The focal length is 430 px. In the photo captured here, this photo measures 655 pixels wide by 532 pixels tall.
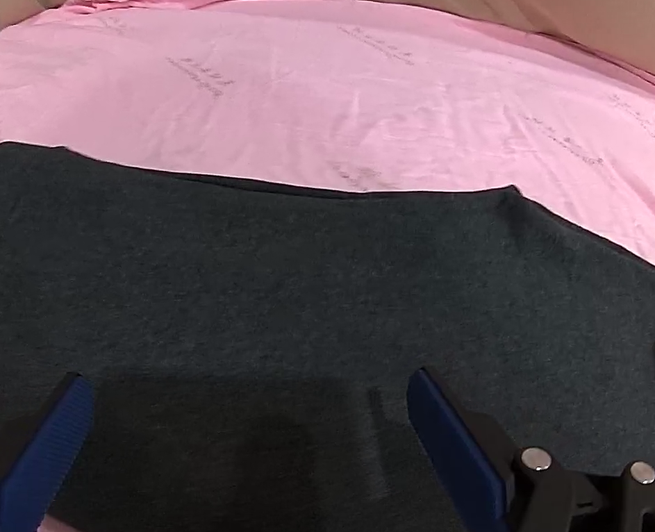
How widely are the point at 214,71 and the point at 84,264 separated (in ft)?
0.868

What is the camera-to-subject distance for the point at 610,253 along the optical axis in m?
0.226

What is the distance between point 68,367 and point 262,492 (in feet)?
0.281

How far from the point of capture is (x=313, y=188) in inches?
9.15

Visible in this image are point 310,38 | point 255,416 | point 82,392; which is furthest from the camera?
point 310,38

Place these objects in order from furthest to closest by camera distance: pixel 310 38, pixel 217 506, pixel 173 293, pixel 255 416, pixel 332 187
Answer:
pixel 310 38 → pixel 332 187 → pixel 173 293 → pixel 255 416 → pixel 217 506

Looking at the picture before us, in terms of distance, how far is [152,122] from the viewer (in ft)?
0.948

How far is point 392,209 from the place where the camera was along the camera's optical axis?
22.4cm

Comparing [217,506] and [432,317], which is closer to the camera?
[217,506]

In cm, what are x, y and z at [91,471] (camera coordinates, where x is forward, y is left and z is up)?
(11.8, 7.8, -7.3)

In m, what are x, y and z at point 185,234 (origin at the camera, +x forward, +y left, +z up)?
(0.192, 0.067, 0.015)

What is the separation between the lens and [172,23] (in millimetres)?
451

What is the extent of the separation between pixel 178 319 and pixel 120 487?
0.234 feet

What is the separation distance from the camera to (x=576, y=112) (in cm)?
39.5

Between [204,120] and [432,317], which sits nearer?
[432,317]

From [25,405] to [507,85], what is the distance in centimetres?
49.0

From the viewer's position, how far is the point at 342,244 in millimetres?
205

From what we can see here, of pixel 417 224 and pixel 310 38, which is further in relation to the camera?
pixel 310 38

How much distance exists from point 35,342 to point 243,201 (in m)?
0.124

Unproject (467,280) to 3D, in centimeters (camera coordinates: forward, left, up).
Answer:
(20.2, -6.9, -0.8)

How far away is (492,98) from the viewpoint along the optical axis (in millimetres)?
376

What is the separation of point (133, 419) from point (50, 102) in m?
0.323

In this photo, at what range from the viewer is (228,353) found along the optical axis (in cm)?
15.8
